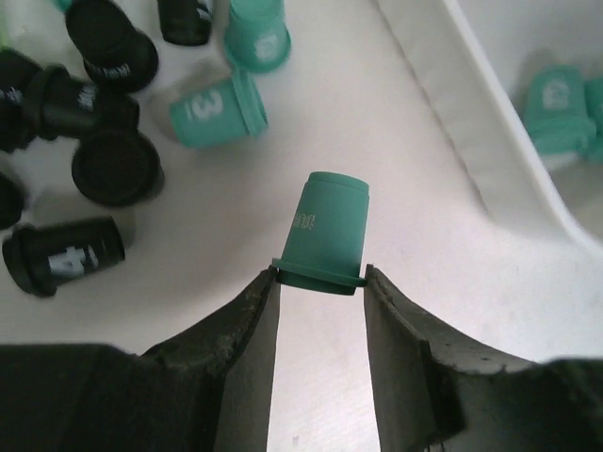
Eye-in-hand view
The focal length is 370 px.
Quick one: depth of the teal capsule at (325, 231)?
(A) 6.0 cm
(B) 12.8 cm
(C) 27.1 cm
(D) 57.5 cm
(B)

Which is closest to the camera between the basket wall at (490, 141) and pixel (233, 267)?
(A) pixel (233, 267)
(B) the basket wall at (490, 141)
(B)

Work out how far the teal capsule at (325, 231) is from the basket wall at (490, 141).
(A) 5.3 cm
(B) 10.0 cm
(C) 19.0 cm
(B)

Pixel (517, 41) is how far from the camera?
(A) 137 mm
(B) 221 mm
(B)

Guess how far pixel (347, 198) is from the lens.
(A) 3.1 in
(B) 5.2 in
(B)

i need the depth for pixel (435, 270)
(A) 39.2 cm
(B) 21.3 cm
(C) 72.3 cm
(B)

